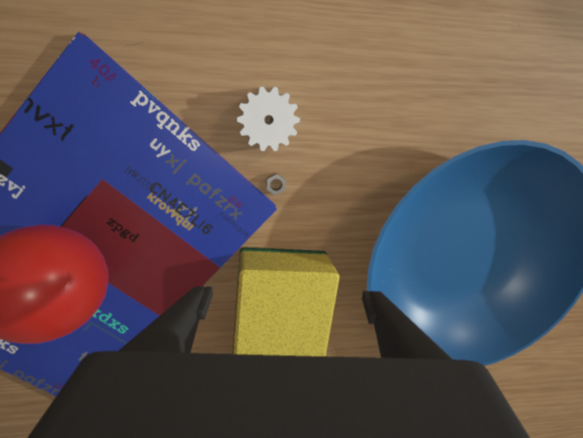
> Compute the depth of the ball @ x=48, y=283 in camera coordinates. Measure in cm.
Depth: 17.2 cm.
> Tell me the distance between the camera and the gear @ x=265, y=108. Measure in cm.
The depth is 20.4 cm.
> Which one's further back, the bowl @ x=487, y=249 or the point at x=353, y=136?
The farther one is the bowl @ x=487, y=249.
> what depth is the sponge @ x=284, y=302 at
Measure in cm.
The sponge @ x=284, y=302 sits about 22.9 cm away.
> I'd like the distance from the camera to the nut @ x=278, y=189. Measure in cm.
It's roughly 23.8 cm from the lens.
